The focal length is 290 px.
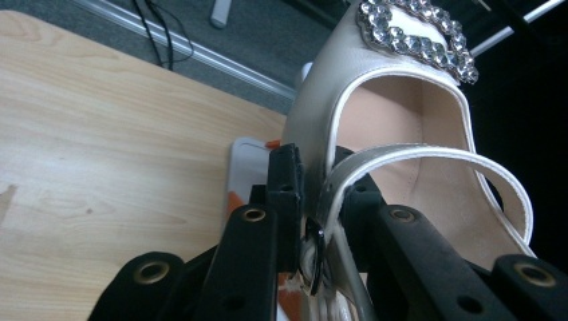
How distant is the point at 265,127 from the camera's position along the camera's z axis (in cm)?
44.1

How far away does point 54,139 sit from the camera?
287 mm

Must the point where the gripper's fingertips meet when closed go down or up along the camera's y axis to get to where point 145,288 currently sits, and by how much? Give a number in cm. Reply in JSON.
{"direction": "down", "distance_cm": 1.7}

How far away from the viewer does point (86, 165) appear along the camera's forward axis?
29.3 centimetres

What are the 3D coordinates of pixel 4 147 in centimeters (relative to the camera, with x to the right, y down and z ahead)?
(-25.5, -1.2, 26.4)

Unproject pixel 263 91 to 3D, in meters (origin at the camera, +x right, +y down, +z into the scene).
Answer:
(-0.094, -0.312, 1.312)

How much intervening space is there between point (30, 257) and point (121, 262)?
2.73 inches

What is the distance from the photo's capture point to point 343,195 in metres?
0.083

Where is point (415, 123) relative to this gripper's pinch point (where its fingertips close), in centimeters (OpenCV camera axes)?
(6.6, -2.9, 5.2)

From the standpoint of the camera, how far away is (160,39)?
1126 millimetres

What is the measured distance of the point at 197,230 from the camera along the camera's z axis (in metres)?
0.328

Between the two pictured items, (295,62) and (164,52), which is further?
(295,62)

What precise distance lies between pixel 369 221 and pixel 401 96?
10.7 cm

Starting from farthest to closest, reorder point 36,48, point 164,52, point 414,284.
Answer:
point 164,52
point 36,48
point 414,284

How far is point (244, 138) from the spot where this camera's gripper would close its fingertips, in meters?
0.297

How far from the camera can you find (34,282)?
9.49 inches

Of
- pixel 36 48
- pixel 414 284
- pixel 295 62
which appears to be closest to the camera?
pixel 414 284

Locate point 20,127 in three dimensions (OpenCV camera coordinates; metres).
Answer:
(-0.252, -0.032, 0.276)

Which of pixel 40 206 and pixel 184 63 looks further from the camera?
pixel 184 63

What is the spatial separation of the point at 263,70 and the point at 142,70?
105.2 centimetres

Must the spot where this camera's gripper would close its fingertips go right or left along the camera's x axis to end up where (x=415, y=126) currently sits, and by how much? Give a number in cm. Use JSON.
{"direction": "right", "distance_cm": 6.6}

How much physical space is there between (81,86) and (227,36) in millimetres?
1115

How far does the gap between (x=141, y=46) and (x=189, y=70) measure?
0.608 feet

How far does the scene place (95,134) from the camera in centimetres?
30.9

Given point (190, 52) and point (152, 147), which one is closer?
point (152, 147)

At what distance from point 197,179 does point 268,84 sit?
3.493ft

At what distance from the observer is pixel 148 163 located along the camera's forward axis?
0.327m
